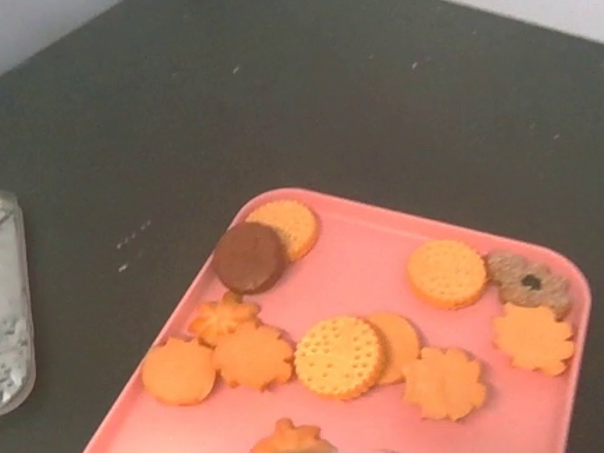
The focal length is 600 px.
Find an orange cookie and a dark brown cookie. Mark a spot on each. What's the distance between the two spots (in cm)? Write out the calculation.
Orange cookie: pixel (445, 388), depth ~ 30.5 cm
Dark brown cookie: pixel (250, 258), depth ~ 35.8 cm
Difference across the image ~ 12.4 cm
Depth difference = 35.8 - 30.5 = 5.3 cm
Distance = sqrt(difference across the image**2 + depth difference**2) = sqrt(12.4**2 + 5.3**2) = 13.5 cm
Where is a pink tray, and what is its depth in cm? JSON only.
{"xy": [161, 445], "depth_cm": 31.3}
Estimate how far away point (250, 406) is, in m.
0.32
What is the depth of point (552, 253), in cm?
35.3
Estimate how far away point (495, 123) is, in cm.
45.0
